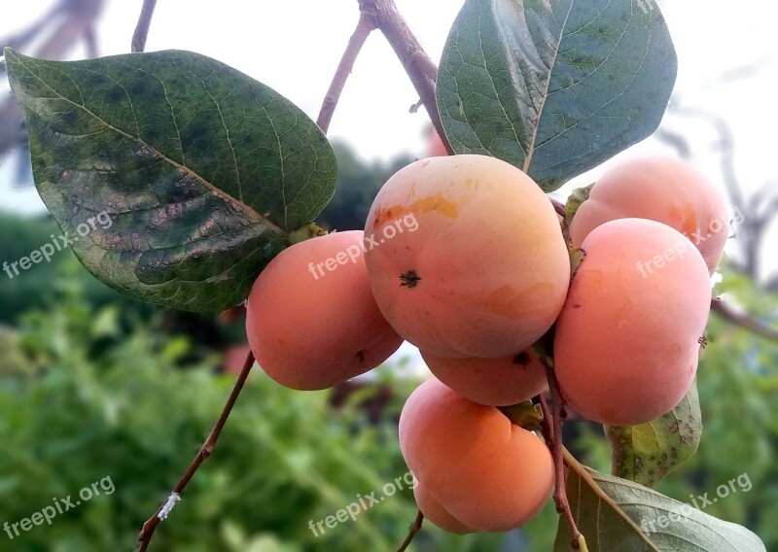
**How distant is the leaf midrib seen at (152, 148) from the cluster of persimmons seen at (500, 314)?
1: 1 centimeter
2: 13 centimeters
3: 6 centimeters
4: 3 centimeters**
2

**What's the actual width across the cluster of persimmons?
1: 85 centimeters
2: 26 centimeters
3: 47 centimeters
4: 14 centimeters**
4

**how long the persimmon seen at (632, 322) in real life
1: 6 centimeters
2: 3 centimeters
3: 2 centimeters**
1

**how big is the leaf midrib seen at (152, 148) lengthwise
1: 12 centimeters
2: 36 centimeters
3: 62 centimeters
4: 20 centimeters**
1

